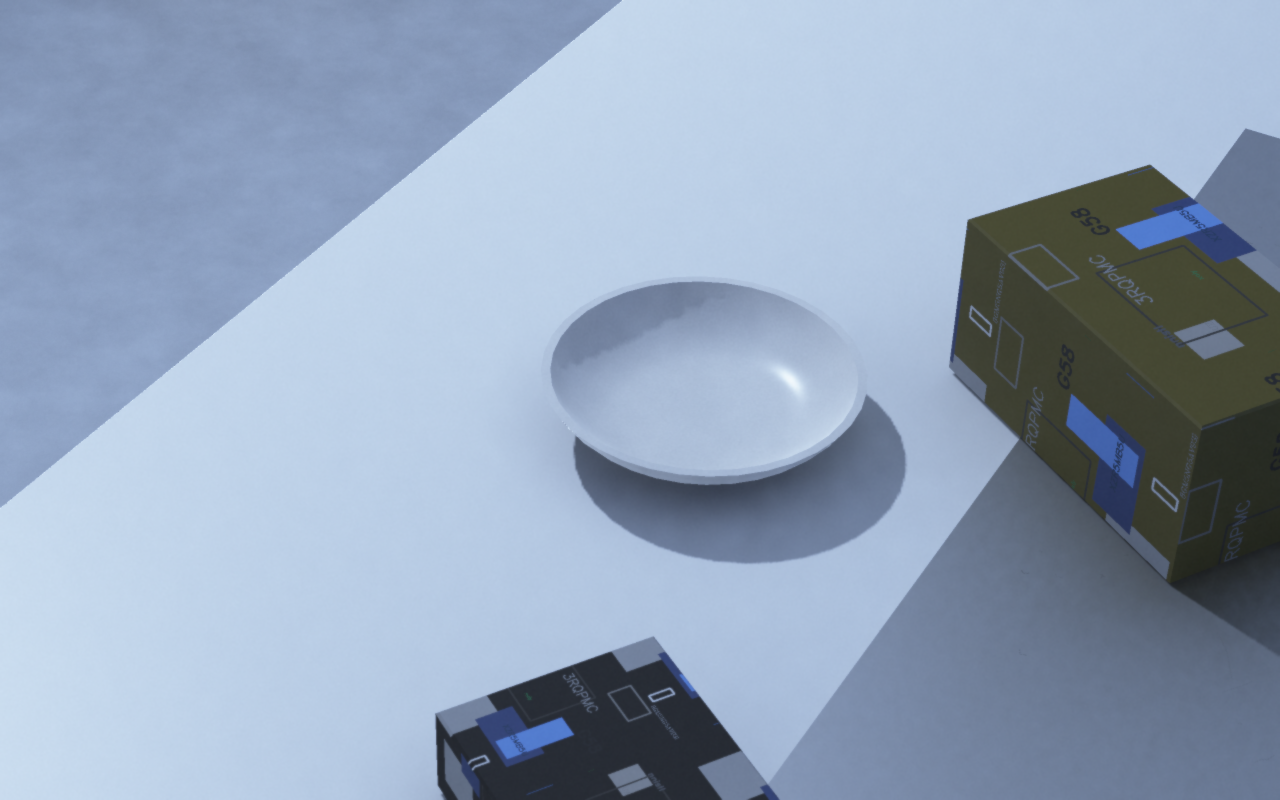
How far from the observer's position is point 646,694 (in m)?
0.700

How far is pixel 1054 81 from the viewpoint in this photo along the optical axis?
40.00 inches

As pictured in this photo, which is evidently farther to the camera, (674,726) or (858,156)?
(858,156)

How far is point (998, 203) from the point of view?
947 millimetres

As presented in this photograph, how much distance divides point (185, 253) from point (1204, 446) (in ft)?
4.884

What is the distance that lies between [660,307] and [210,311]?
1255mm

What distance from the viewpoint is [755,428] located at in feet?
2.736

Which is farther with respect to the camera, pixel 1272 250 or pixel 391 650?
pixel 1272 250

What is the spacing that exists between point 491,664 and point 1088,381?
20.3cm

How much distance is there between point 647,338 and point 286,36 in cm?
161.6

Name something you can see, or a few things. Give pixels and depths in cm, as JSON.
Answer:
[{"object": "bowl", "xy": [704, 379], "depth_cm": 85.3}]

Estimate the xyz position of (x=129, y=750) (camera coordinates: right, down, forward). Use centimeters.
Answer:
(-14.2, 9.8, 72.1)

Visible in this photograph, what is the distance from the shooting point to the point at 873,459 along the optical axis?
82.9cm

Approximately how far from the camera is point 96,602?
0.768m

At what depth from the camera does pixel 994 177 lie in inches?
37.83

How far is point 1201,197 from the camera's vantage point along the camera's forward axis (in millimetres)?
952

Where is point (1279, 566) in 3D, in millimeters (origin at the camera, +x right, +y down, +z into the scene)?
(196, 51, 792)

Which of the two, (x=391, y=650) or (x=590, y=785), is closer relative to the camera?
(x=590, y=785)
